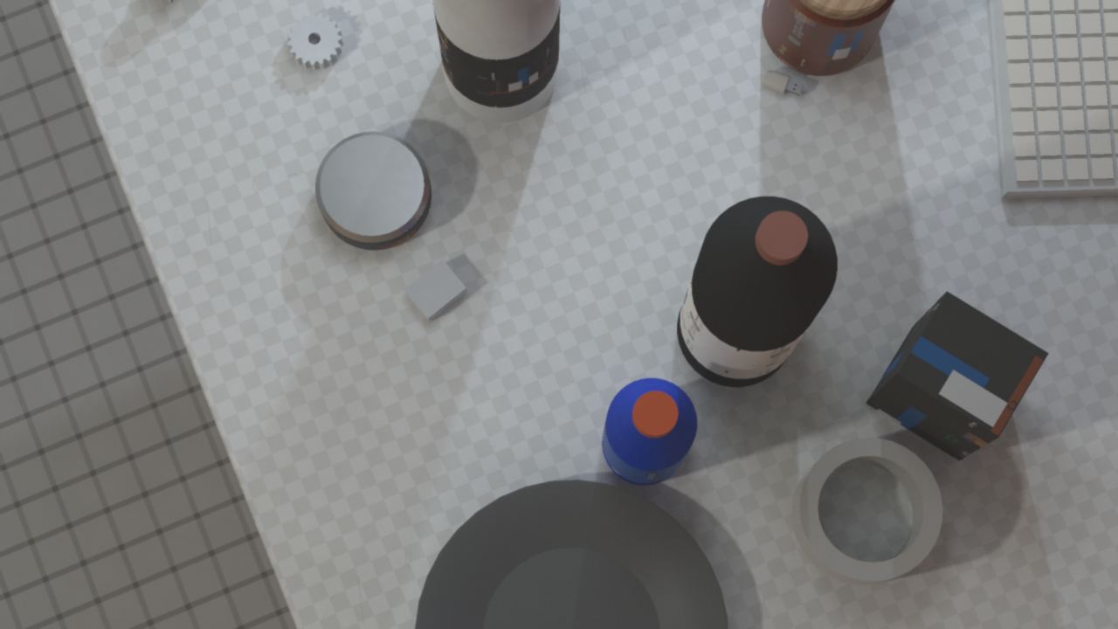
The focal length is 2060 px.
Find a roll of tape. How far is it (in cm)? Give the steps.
Pixel: (914, 487)
Edge pixels: (815, 565), (920, 459)
Apparent span = sqrt((920 - 815)**2 + (565 - 459)**2) = 149 px
Real span ~ 10.7 cm
Distance = focal length * real span / apparent span = 2060 * 10.7 / 149 = 147.9 cm
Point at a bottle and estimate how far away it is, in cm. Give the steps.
Pixel: (755, 290)
Edge pixels: (693, 270), (816, 313)
Apparent span = sqrt((816 - 693)**2 + (313 - 270)**2) = 130 px
Real span ~ 8.3 cm
Distance = focal length * real span / apparent span = 2060 * 8.3 / 130 = 131.5 cm
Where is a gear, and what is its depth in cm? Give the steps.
Pixel: (313, 31)
Edge pixels: (290, 51), (340, 32)
Apparent span = sqrt((340 - 290)**2 + (51 - 32)**2) = 53 px
Real span ~ 4.1 cm
Distance = focal length * real span / apparent span = 2060 * 4.1 / 53 = 159.4 cm
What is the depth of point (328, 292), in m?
1.542
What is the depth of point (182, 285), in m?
1.543
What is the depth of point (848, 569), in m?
1.458
